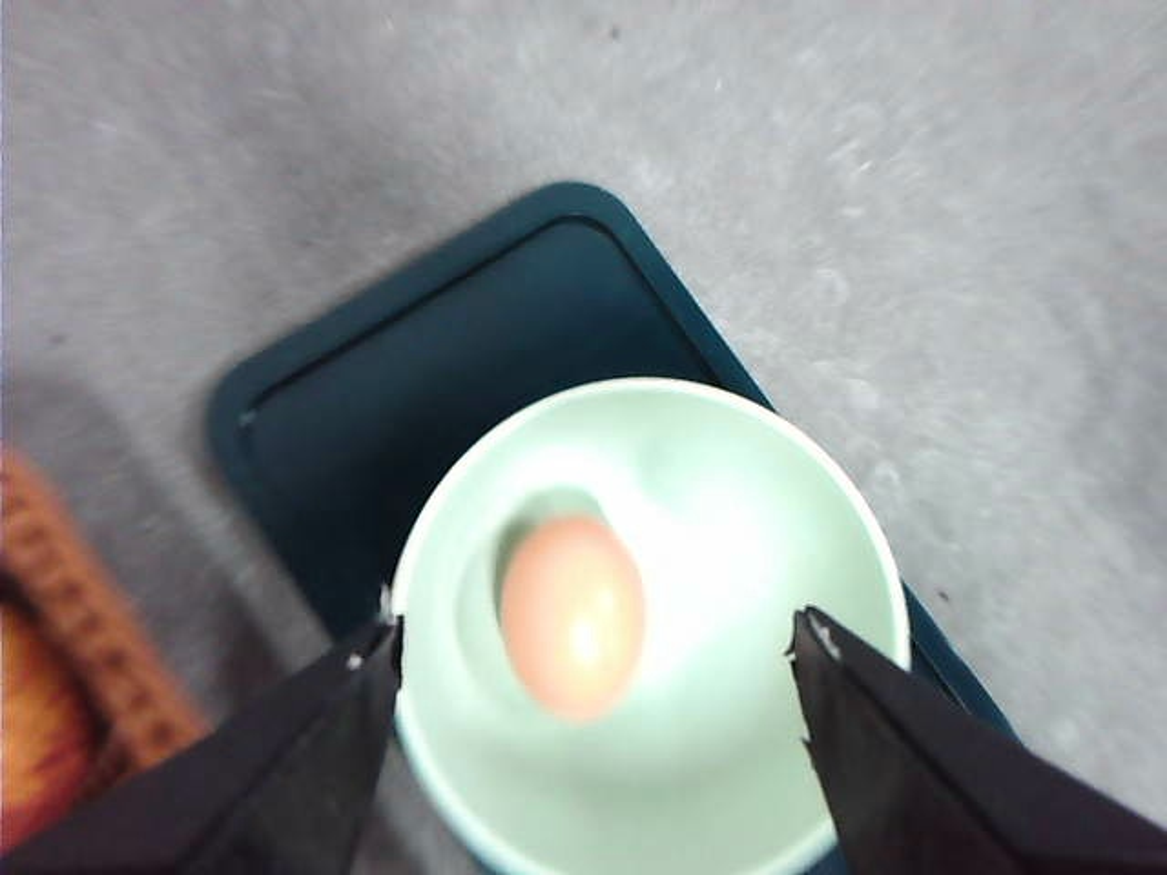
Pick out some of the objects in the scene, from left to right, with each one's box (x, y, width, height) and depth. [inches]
1. brown woven basket: [0, 448, 206, 347]; 7.9 in
2. brown egg: [0, 602, 98, 249]; 8.0 in
3. black tray: [208, 182, 802, 551]; 11.0 in
4. light green bowl: [392, 377, 518, 498]; 10.4 in
5. brown egg: [501, 516, 144, 206]; 9.8 in

